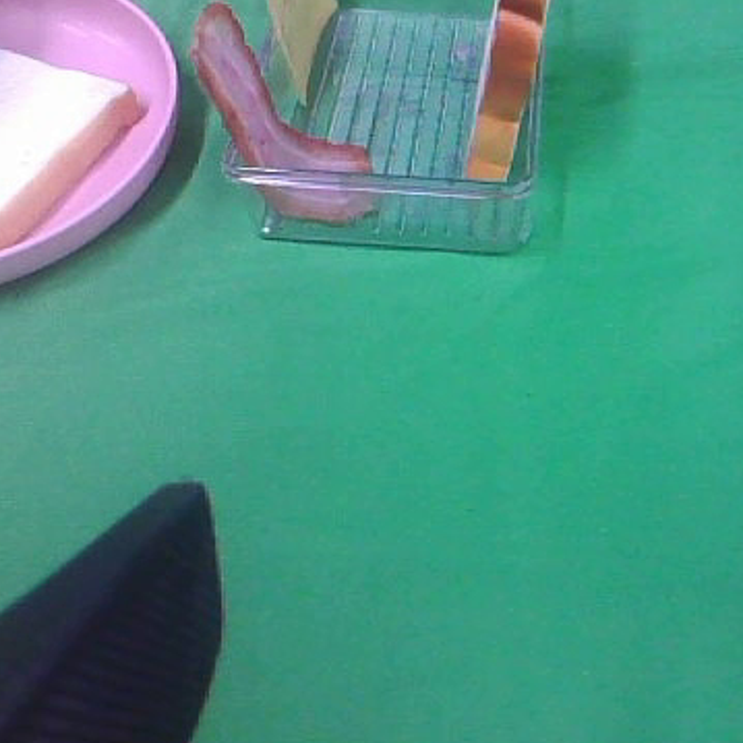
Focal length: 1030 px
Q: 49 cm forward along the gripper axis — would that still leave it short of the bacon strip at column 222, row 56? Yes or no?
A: No.
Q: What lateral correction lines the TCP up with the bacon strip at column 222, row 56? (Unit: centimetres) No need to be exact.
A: left by 11
